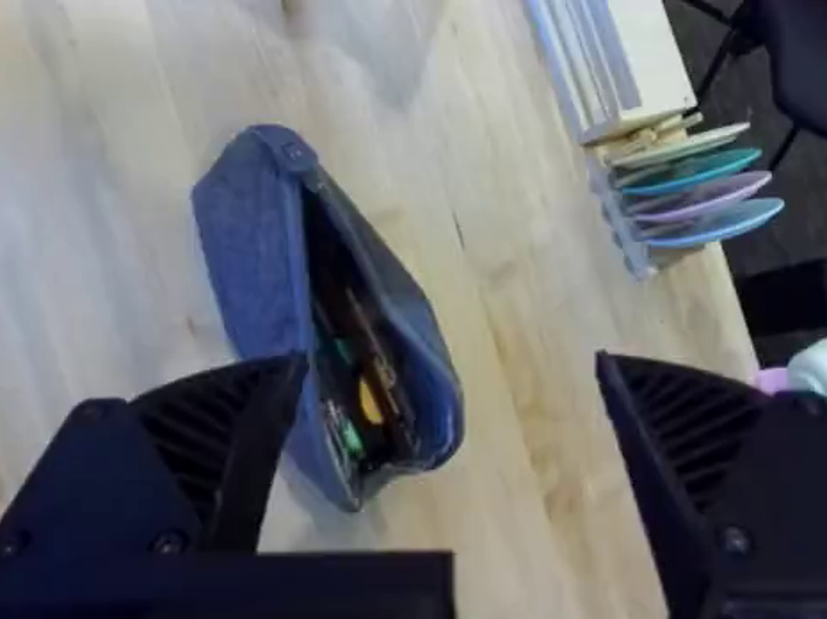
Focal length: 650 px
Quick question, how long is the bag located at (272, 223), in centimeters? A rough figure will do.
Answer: 23 cm
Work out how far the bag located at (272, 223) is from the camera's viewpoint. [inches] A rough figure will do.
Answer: 14 in
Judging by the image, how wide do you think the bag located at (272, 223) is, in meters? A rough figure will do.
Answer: 0.11 m
